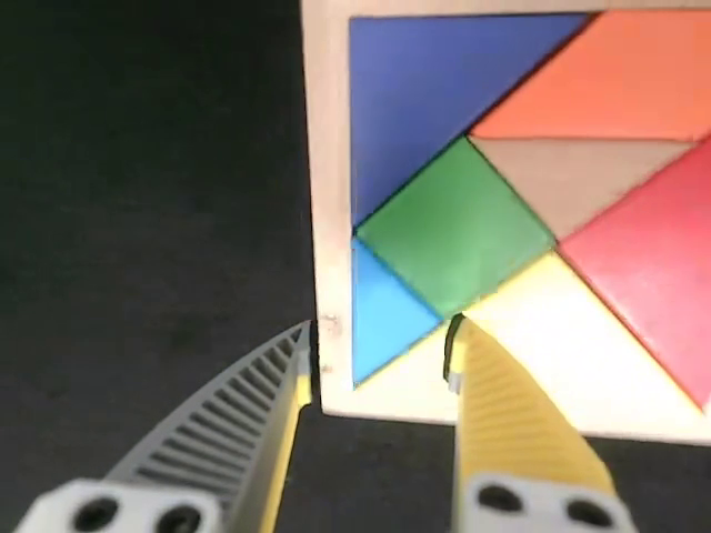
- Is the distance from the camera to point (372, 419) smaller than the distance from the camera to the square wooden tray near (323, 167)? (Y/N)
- N
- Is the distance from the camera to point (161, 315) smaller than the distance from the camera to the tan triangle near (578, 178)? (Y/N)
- N
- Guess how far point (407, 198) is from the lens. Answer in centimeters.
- 13.2 centimeters
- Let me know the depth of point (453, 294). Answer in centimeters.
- 14.2 centimeters
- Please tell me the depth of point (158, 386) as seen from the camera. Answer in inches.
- 6.9 inches
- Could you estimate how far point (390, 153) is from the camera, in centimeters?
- 12.7 centimeters
